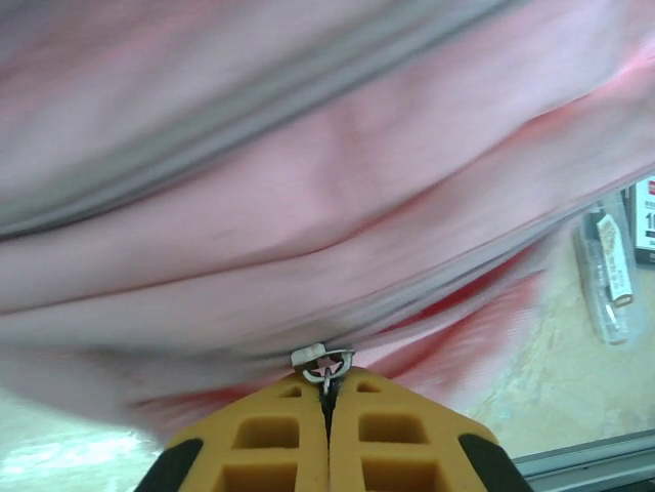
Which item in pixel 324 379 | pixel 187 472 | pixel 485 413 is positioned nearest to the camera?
pixel 187 472

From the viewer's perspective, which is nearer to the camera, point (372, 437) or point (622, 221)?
point (372, 437)

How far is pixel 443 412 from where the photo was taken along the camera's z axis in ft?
0.230

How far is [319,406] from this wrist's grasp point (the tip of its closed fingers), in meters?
0.020

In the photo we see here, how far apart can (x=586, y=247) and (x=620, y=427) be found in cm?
15.3

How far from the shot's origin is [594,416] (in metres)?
0.322

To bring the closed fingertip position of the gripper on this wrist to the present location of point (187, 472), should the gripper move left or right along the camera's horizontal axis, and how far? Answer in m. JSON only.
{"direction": "left", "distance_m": 0.021}

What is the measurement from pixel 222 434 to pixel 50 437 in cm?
18.7

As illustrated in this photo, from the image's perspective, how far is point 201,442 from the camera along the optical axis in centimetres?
6.3

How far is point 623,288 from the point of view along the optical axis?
0.315 meters

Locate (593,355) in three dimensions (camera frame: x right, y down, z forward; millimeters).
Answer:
(220, 89, 324)

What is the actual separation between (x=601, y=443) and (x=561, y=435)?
0.045m

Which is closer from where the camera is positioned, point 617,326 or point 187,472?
point 187,472

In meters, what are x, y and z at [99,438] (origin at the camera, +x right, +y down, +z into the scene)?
(-0.114, 0.098, 0.203)

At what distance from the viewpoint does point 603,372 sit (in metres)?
0.328

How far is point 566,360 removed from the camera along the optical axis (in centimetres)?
31.5

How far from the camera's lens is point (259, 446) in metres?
0.073

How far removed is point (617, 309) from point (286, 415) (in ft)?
1.122

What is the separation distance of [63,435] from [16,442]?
0.019 m

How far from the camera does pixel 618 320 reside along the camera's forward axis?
31.7cm

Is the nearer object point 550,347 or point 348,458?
point 348,458

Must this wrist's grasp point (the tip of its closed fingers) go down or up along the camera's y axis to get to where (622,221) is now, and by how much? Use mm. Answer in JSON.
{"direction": "up", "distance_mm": 54}

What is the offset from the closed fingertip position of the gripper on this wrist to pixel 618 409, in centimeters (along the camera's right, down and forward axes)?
(24.4, 10.2, 23.8)

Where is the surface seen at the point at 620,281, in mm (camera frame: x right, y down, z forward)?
(235, 28, 314)

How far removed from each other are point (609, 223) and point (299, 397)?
34.3 centimetres

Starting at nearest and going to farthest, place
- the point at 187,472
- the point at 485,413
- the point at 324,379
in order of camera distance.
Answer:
the point at 187,472, the point at 324,379, the point at 485,413

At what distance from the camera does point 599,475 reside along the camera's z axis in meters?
0.316
